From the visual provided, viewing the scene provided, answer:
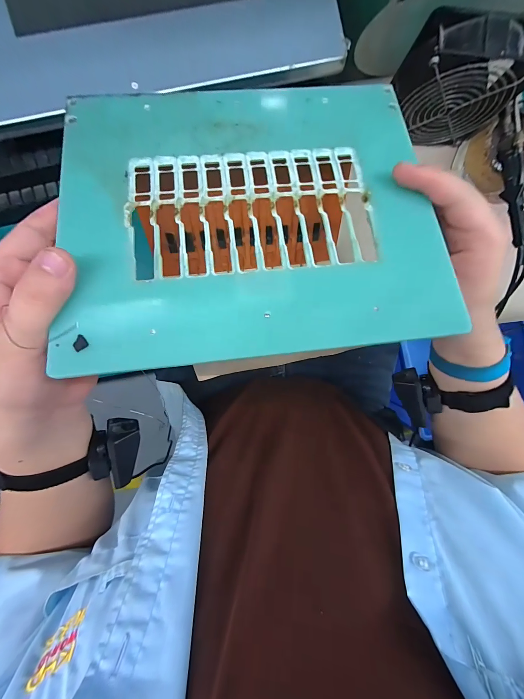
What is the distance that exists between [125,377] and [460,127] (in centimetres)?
53.9

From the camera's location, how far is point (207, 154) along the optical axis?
0.206m

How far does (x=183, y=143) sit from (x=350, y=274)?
0.156 meters

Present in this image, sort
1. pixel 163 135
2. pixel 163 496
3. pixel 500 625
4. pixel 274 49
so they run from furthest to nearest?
pixel 274 49, pixel 163 496, pixel 163 135, pixel 500 625

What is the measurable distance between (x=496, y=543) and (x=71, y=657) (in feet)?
0.923

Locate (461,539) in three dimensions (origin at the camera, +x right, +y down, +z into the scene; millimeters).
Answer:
(141, 135, 199)

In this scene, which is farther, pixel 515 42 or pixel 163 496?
pixel 515 42

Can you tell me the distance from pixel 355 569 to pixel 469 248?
238 mm

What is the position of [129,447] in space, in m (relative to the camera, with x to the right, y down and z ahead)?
(-0.128, 0.094, 0.270)

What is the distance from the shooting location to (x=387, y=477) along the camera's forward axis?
0.823ft

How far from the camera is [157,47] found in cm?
29.4

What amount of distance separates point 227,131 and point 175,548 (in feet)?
1.022

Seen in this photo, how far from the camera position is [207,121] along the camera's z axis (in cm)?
21.2

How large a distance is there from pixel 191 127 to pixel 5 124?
248mm

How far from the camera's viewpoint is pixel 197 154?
0.206 m

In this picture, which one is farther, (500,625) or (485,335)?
(485,335)

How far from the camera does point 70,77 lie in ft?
0.965

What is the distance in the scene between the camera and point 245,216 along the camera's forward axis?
278mm

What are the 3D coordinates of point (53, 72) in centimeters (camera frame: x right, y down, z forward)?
(-21.6, -28.7, 29.1)

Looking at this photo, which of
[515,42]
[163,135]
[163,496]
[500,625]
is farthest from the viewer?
[515,42]

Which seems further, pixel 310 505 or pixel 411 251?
pixel 310 505

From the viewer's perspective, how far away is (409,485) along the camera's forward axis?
0.243m

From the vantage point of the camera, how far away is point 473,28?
25.6 cm
